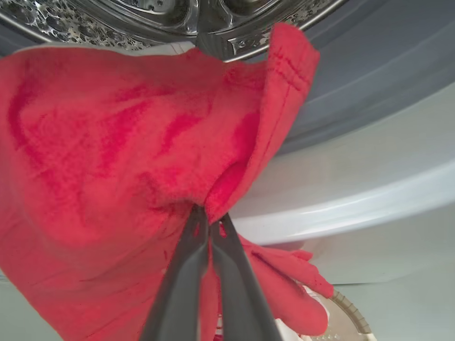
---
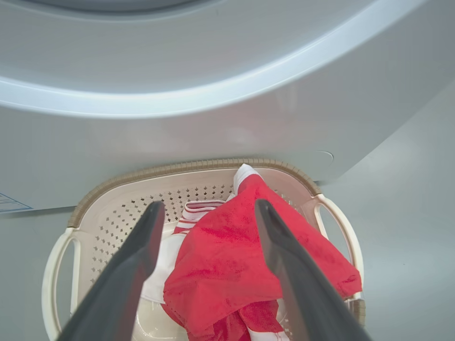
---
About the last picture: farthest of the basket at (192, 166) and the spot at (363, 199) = spot at (363, 199)
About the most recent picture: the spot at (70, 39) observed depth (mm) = 126
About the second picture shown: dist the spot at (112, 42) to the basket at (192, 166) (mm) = 144
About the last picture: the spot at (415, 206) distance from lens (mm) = 496
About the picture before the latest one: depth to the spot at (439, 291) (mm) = 407
